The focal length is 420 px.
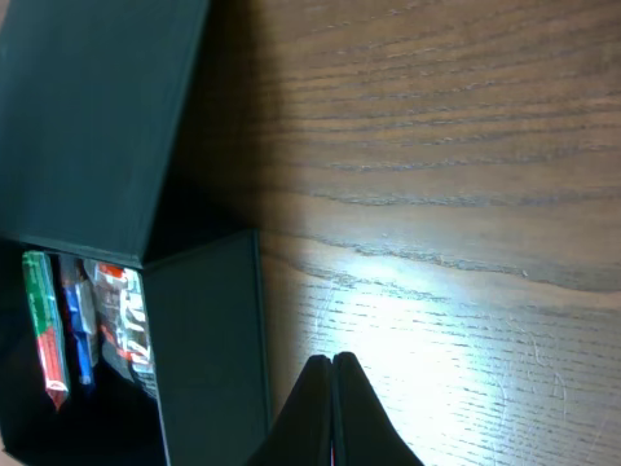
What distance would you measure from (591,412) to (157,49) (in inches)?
10.30

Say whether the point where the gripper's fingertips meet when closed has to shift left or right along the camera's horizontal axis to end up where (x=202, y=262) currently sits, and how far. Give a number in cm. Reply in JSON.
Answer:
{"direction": "left", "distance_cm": 5.7}

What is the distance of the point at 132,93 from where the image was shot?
0.688ft

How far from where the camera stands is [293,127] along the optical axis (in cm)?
22.0

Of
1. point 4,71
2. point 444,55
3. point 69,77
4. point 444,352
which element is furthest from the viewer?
point 4,71

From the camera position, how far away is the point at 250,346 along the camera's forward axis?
0.25m

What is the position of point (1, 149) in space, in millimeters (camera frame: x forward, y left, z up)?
(260, 188, 51)

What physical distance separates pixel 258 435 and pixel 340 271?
0.414 feet

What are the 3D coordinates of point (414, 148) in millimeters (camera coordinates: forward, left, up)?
(189, -48, 39)

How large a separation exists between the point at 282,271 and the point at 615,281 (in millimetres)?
161

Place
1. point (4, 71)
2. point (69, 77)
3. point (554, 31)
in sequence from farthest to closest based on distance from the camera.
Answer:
point (4, 71)
point (69, 77)
point (554, 31)

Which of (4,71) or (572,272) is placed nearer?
(572,272)

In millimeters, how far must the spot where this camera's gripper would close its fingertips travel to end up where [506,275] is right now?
121

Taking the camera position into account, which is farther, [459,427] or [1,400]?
[1,400]

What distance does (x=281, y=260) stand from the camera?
24.5 cm

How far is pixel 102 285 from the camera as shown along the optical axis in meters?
0.31

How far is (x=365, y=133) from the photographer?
0.20 m

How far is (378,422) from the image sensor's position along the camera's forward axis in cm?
6.3

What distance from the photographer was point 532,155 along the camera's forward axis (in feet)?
0.54

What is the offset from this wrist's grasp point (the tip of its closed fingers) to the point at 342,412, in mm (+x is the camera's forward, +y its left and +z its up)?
(-28, -2, 6)

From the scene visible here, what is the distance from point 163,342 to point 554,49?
0.20m

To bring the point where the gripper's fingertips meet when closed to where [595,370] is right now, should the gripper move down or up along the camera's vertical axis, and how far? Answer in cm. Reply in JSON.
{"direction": "down", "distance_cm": 2.4}

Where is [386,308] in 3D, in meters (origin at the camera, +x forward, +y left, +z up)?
(0.217, -0.040, -0.039)

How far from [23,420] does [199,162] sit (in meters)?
0.25

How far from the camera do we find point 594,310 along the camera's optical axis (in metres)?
0.17

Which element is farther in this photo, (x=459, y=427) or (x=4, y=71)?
(x=4, y=71)

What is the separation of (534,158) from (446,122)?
0.04 m
